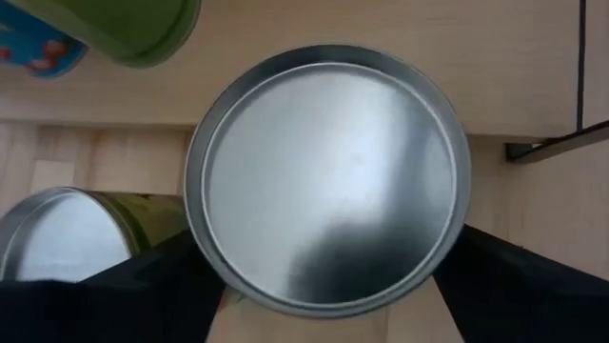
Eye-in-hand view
- Would a move to the left bring the gripper in line with the can at (74, 230)? (yes/no)
= Yes.
